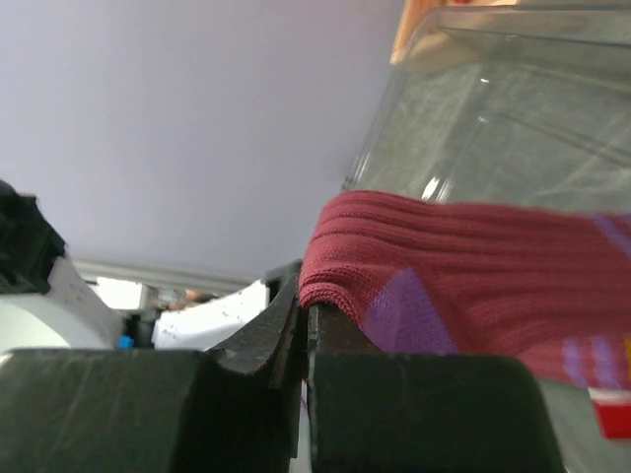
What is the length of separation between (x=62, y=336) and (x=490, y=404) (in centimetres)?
58.8

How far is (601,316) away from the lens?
0.702 ft

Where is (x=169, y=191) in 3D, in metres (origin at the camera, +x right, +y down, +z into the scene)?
(-0.282, -0.079, 0.709)

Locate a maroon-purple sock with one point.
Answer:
(473, 276)

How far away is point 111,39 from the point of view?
1.802ft

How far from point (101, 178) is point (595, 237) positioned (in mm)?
718

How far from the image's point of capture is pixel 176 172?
68.7cm

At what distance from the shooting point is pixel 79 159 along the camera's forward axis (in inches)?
25.59

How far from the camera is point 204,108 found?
626mm

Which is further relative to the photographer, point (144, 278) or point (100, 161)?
point (144, 278)

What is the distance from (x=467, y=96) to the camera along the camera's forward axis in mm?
435

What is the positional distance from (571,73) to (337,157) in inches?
17.26

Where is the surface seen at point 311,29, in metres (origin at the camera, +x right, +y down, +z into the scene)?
(-0.018, -0.308, 0.576)

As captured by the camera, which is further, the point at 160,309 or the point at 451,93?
the point at 160,309

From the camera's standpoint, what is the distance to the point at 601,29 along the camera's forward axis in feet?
0.953

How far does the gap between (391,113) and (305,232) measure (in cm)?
30.2

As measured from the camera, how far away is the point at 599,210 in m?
0.265

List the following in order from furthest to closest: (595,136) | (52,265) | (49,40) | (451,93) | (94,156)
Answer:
(94,156), (49,40), (451,93), (52,265), (595,136)
